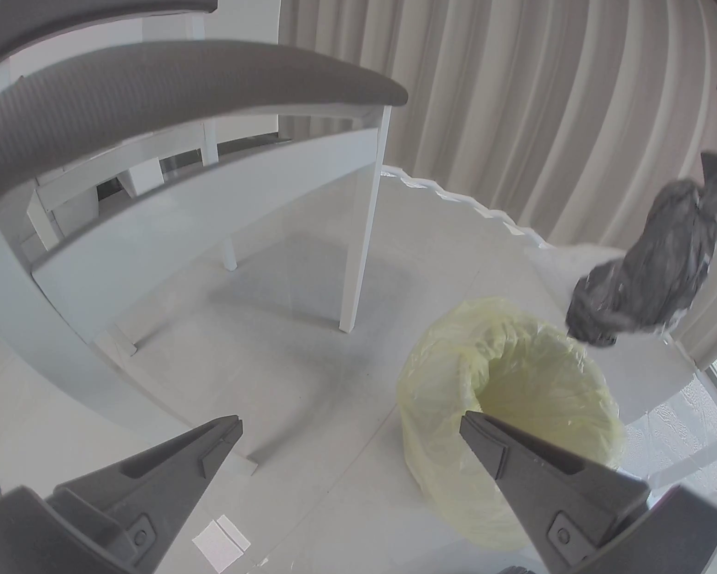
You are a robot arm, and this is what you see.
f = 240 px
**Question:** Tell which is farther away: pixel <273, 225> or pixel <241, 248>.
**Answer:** pixel <273, 225>

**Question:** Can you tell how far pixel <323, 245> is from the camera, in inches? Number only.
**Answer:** 29

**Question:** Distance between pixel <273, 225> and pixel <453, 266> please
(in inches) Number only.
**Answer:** 25

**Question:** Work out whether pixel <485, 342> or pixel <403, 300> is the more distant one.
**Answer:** pixel <403, 300>

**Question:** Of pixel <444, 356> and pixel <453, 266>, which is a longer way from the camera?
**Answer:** pixel <453, 266>

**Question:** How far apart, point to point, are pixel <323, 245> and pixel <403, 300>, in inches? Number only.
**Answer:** 12

